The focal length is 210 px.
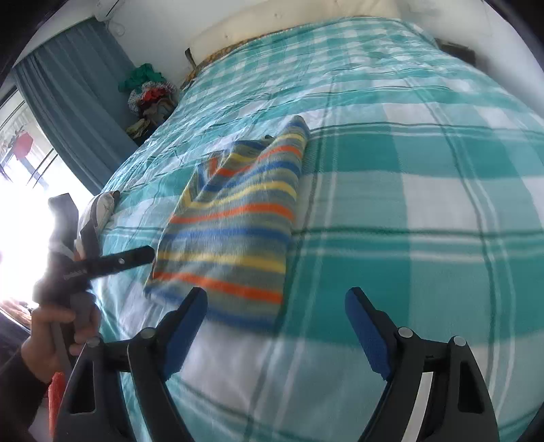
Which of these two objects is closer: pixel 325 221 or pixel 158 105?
pixel 325 221

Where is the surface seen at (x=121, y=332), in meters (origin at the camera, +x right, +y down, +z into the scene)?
(-0.224, 0.142, 0.219)

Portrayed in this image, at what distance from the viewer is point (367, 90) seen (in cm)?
31.1

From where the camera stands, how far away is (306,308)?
14.8cm

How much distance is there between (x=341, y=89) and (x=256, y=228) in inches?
15.17

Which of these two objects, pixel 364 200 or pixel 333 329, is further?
pixel 364 200

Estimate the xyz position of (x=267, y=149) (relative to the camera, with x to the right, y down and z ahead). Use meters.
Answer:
(-0.009, -0.104, 0.241)

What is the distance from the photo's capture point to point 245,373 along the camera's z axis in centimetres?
13.2

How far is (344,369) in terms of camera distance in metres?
0.11

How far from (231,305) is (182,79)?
7.570 ft

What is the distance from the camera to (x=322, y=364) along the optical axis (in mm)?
118

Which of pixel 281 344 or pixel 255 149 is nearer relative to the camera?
pixel 281 344

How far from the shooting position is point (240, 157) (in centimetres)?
27.5

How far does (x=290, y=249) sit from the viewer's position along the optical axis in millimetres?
183

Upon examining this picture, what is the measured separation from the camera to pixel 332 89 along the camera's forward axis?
36.7 centimetres

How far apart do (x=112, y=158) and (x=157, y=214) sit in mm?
1706

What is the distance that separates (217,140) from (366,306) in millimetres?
444
